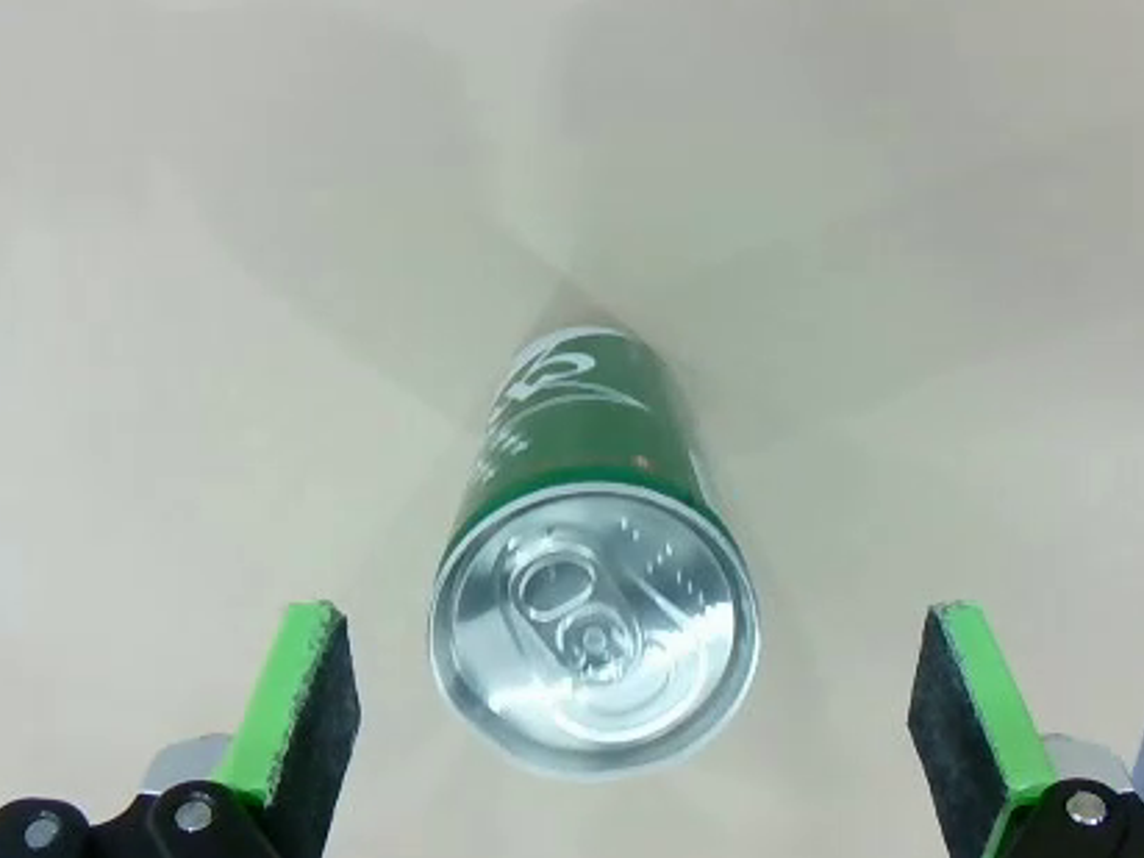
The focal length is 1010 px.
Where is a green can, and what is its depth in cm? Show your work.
Pixel: (592, 623)
Edge pixels: (431, 618), (711, 505)
Size in pixels = √((711 - 431)² + (618 - 505)²) = 302 px
True size ≈ 4.8 cm
Distance from the camera = focal length · true size / size in pixels = 1010 · 4.8 / 302 = 16.1 cm
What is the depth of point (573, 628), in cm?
15.5
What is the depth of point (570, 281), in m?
0.277
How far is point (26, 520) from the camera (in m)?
0.292
